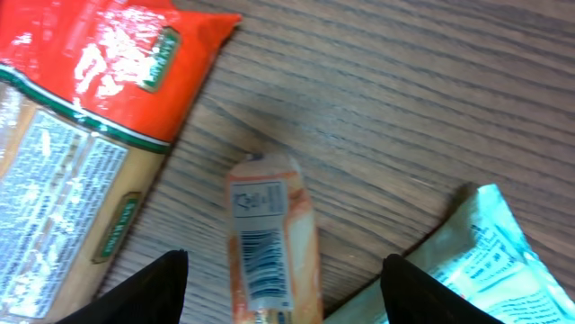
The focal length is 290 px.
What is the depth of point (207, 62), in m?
0.125
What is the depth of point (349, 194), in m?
0.146
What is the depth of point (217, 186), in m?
0.142
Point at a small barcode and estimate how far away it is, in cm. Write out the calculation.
Position in the image: (262, 251)
Opposite edges: (259, 230), (268, 297)
Span in the image = sqrt((268 - 259)^2 + (297 - 230)^2) = 68 px
Real span ≈ 2.2 cm
Distance from the camera = focal length * real span / span in the image = 290 * 2.2 / 68 = 9.4 cm
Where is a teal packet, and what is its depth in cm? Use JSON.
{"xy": [478, 256], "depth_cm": 12.1}
